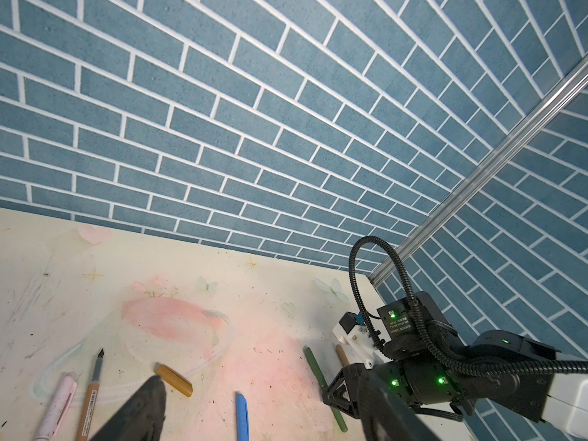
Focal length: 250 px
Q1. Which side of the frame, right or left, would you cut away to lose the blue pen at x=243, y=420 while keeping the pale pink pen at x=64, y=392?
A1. right

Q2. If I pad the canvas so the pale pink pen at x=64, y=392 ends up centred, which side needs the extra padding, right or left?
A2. left

